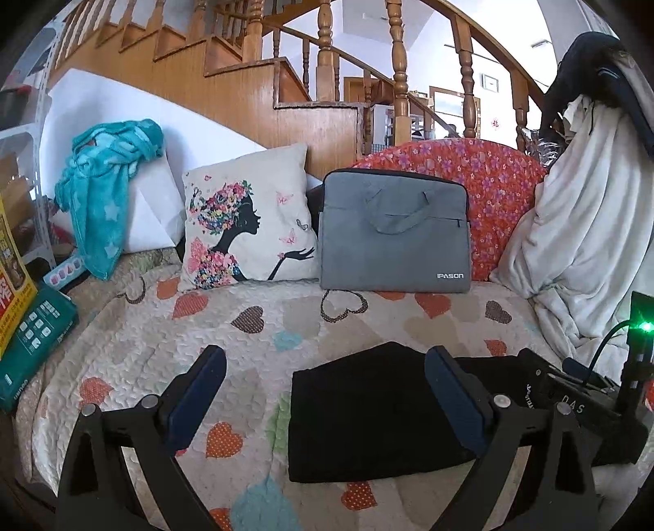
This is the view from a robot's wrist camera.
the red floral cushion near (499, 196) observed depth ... 56.5 cm
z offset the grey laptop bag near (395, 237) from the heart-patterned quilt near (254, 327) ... 9.0 cm
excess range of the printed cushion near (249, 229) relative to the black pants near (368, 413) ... 26.6 cm
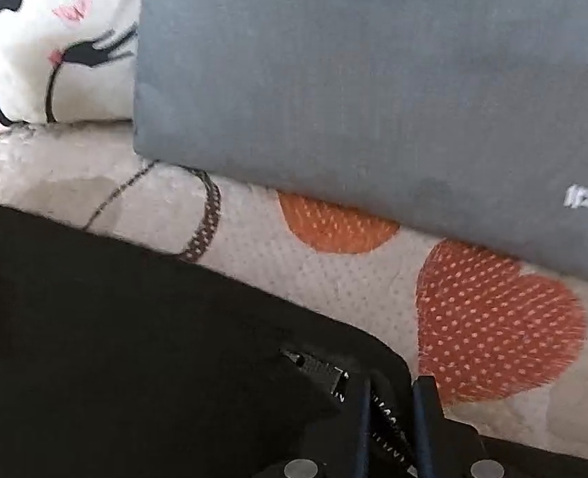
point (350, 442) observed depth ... 8.3 cm
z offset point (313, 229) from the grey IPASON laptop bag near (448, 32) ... 4.8 cm
